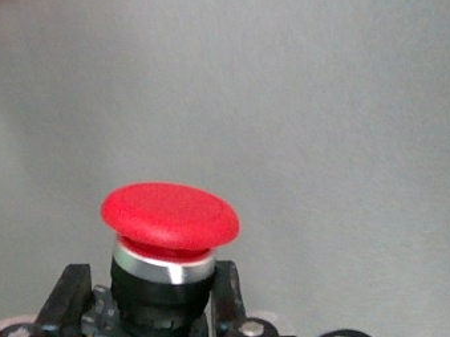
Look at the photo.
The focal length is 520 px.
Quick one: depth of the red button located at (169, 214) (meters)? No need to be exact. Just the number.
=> 0.14
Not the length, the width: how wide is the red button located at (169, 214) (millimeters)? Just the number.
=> 38
